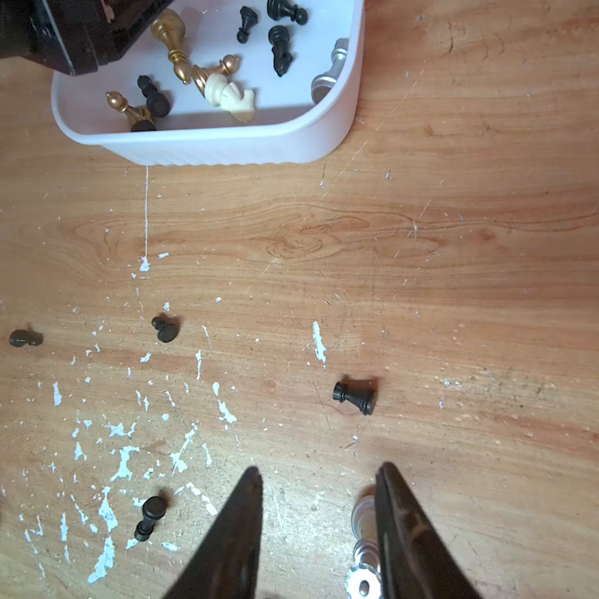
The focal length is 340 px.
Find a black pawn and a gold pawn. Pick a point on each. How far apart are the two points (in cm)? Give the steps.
Black pawn: pixel (243, 32), depth ≈ 29.5 cm
Gold pawn: pixel (227, 67), depth ≈ 28.9 cm
Gap in the image plane ≈ 3.5 cm
Depth gap = 29.5 − 28.9 = 0.6 cm
Total distance = √(gap in the image plane² + depth gap²) = √(3.5² + 0.6²) = 3.6 cm
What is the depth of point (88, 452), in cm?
29.3
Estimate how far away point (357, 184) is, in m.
0.258
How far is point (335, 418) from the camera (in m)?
0.240
